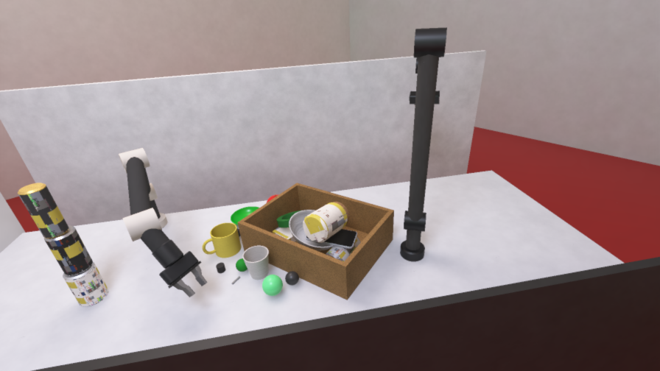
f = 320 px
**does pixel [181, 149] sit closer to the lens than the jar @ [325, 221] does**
no

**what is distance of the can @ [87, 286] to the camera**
I'd say 882 millimeters.

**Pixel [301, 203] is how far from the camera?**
1254 millimeters or so.

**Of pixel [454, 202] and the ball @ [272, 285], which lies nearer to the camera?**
The ball @ [272, 285] is nearer.

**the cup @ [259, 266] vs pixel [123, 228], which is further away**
That would be pixel [123, 228].

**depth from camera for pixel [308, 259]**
Roughly 897 millimeters.

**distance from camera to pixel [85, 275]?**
The camera is 870 millimeters from pixel [85, 275].

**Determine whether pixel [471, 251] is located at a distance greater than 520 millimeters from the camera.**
yes

